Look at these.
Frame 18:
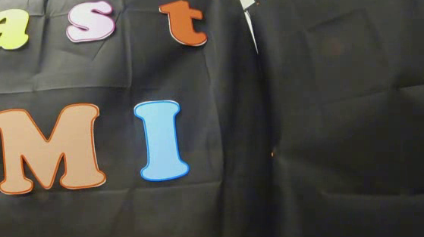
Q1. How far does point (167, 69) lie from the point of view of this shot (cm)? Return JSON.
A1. {"estimate_cm": 108.5}

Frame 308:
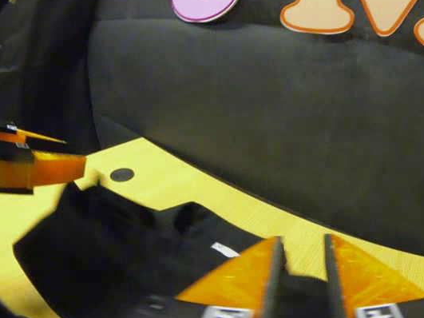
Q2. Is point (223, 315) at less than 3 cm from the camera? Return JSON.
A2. {"estimate": false}

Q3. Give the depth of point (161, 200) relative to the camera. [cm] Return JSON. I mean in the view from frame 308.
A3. {"estimate_cm": 48.9}

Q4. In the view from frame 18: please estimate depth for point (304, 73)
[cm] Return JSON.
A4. {"estimate_cm": 110.8}

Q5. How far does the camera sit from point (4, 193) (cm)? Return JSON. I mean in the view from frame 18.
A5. {"estimate_cm": 57.1}

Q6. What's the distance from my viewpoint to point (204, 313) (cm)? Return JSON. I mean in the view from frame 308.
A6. {"estimate_cm": 7.5}

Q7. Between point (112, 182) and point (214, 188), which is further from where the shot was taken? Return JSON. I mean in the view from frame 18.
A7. {"estimate": "point (214, 188)"}

